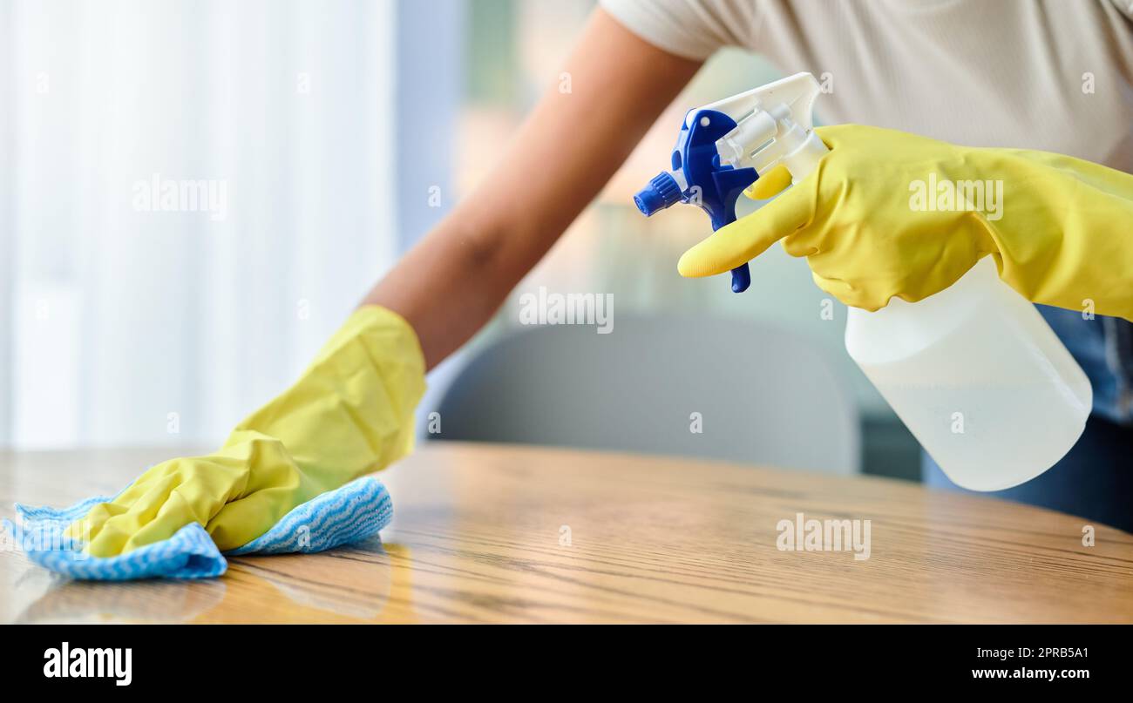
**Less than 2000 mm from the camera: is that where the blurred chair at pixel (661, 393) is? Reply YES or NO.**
YES.

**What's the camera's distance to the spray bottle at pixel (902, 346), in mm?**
768

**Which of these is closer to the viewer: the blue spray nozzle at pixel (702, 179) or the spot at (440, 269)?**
blue spray nozzle at pixel (702, 179)

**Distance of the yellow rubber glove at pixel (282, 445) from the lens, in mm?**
787

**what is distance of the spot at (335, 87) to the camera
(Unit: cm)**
187.0

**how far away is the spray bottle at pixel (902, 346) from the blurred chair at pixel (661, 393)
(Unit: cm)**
74.3

